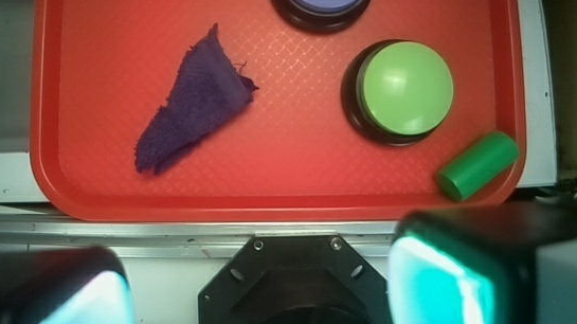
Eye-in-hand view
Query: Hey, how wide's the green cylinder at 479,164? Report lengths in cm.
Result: 3.2 cm
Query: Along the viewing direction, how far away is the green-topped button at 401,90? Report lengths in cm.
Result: 26.0 cm
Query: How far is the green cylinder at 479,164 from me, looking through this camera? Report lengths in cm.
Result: 27.5 cm
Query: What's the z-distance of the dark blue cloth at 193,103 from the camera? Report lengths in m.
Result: 0.285 m
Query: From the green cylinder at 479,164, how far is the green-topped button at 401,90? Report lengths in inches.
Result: 3.6 in
